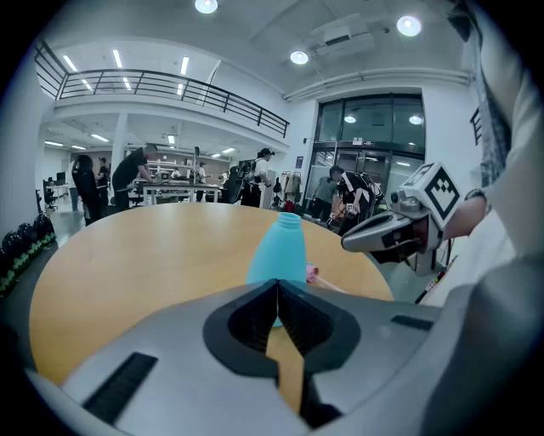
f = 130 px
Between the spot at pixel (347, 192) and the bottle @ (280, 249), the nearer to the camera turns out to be the bottle @ (280, 249).
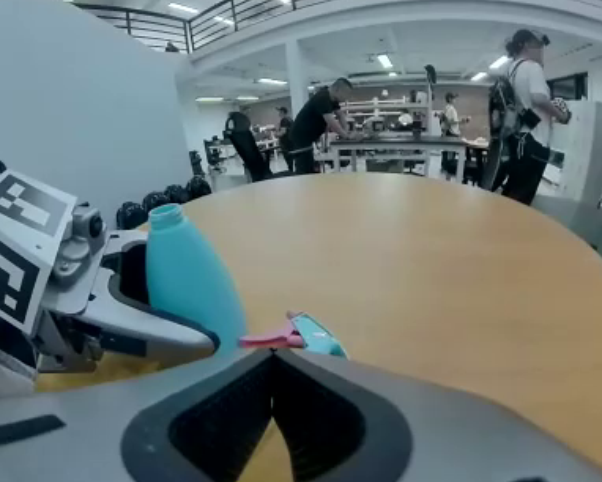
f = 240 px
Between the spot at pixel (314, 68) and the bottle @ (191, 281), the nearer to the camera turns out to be the bottle @ (191, 281).
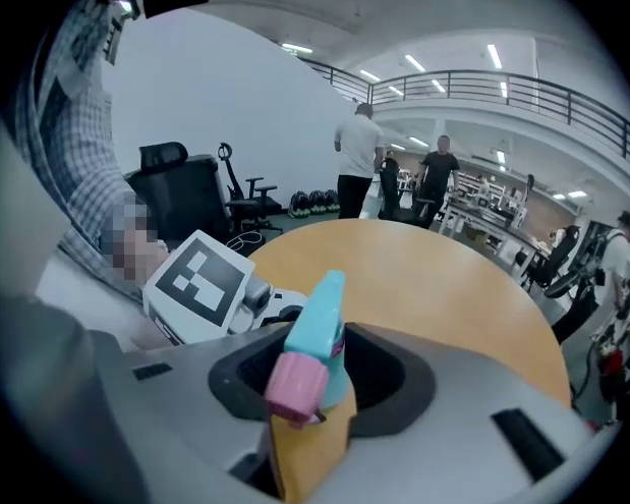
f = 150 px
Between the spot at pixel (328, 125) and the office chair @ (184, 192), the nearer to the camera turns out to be the office chair @ (184, 192).
